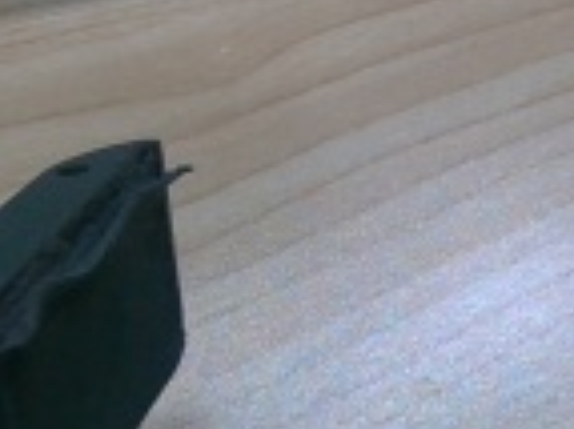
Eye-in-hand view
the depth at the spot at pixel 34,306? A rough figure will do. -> Along the camera's viewing axis, the spot at pixel 34,306 is 8 cm out.
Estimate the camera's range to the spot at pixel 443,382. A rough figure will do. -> In this image, the depth of the spot at pixel 443,382 is roughly 13 cm.
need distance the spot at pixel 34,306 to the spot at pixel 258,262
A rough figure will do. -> In the real scene, the spot at pixel 34,306 and the spot at pixel 258,262 are separated by 7 cm, point to point.
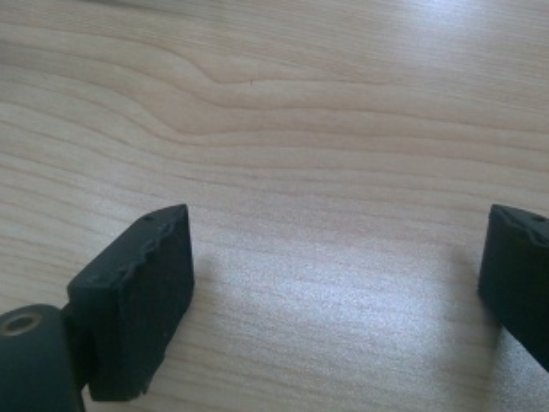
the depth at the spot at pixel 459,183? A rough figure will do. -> Along the camera's viewing axis, the spot at pixel 459,183 is 12 cm out.
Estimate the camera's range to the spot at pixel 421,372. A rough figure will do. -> In this image, the depth of the spot at pixel 421,372 is roughly 9 cm.
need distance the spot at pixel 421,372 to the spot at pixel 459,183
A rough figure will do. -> In the real scene, the spot at pixel 421,372 and the spot at pixel 459,183 are separated by 6 cm, point to point.
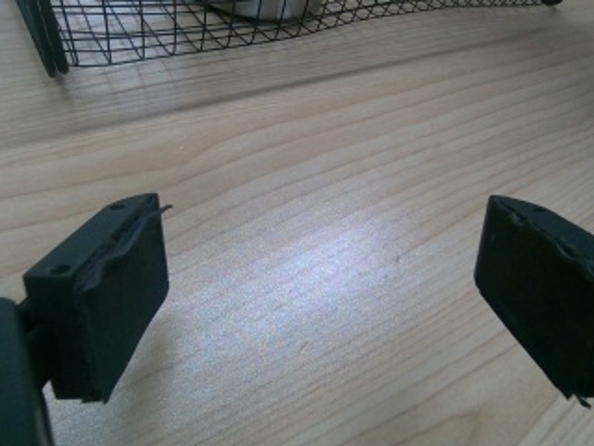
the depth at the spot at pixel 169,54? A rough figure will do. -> Along the camera's viewing axis, the spot at pixel 169,54 is 19 cm out.
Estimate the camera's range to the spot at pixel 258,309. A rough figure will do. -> In this image, the depth of the spot at pixel 258,309 is roughly 13 cm.
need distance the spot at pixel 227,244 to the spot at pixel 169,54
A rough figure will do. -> In the real scene, the spot at pixel 227,244 and the spot at pixel 169,54 are separated by 10 cm, point to point.
